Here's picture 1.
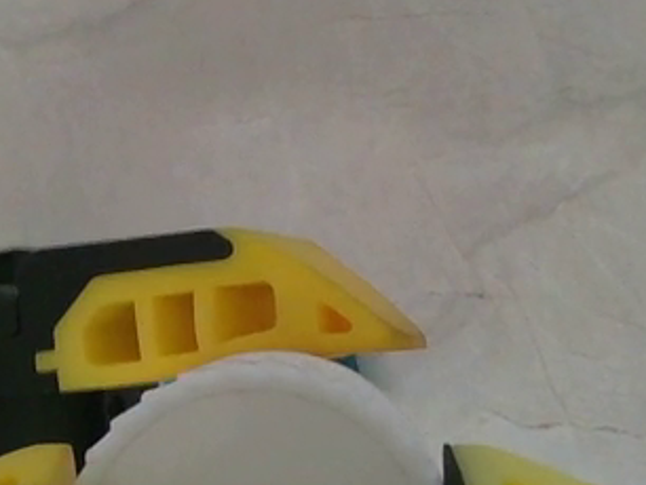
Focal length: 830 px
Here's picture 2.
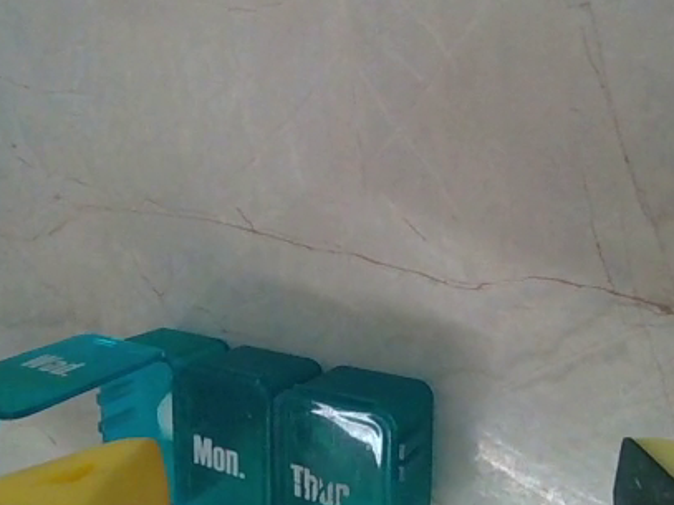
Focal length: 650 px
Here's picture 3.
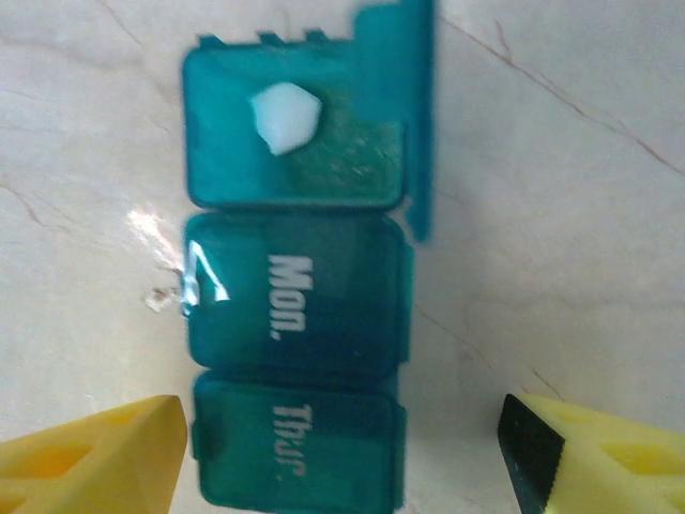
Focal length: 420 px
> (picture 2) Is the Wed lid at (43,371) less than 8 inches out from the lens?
yes
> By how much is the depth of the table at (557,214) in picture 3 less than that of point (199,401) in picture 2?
2.6 inches
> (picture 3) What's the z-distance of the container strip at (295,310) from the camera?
3.4 inches
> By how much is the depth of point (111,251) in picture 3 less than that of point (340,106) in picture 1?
9.7 inches
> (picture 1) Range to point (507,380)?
13.1 inches
